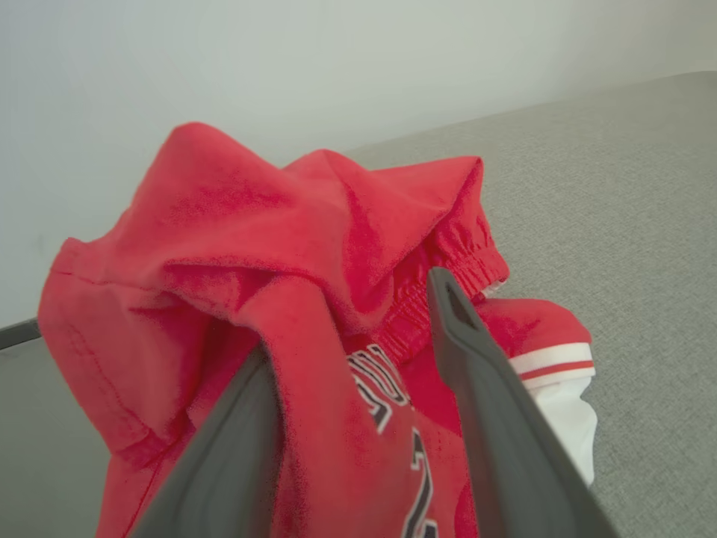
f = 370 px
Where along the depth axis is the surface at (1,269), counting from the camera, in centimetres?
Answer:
~61.2 cm
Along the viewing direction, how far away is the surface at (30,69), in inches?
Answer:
~18.8 in
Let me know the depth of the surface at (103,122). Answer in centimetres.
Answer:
~54.7 cm
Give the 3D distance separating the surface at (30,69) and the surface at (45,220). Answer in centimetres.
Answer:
~23.2 cm
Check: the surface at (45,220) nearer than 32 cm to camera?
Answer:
no
